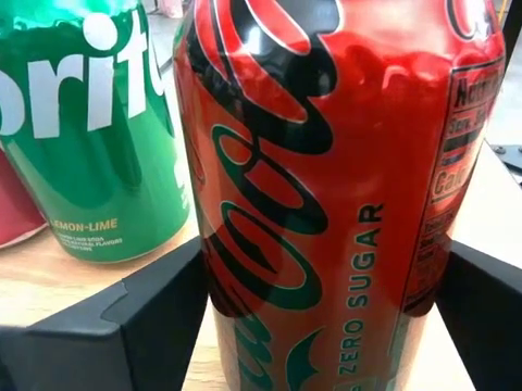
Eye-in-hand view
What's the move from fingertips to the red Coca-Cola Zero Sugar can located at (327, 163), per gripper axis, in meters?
Left 0.005 meters, up 0.040 meters and back 0.042 meters
